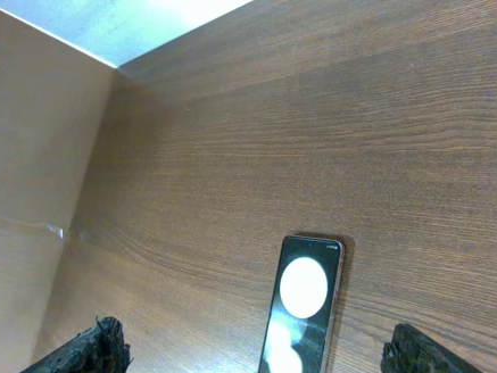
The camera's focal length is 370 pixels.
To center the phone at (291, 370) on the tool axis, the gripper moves 2.8 cm right and 20.6 cm down.
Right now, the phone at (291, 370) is 27.0 cm from the gripper tips.
